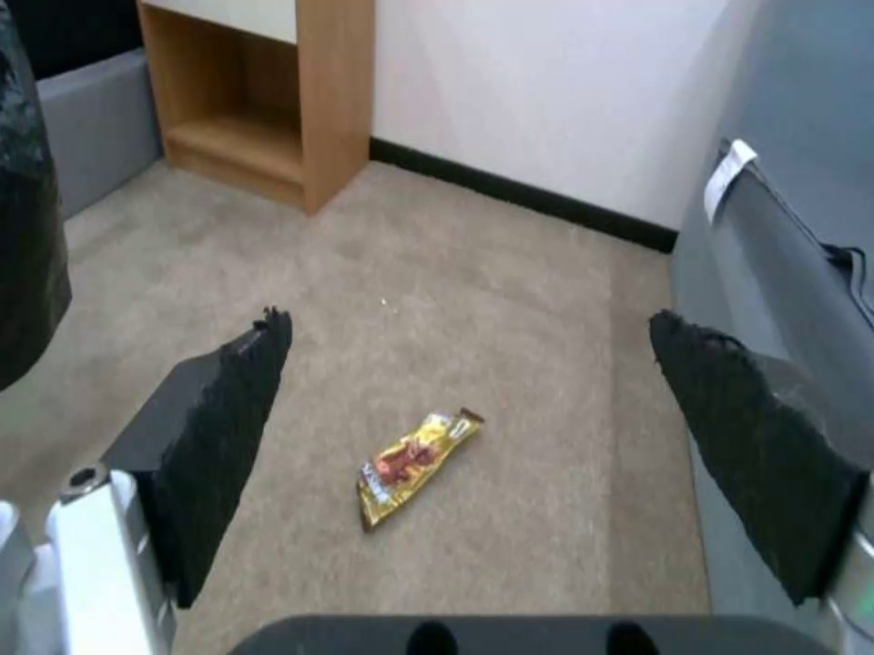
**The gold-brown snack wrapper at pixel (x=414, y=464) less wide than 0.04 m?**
no

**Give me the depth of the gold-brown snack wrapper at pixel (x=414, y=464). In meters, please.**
around 0.601 m

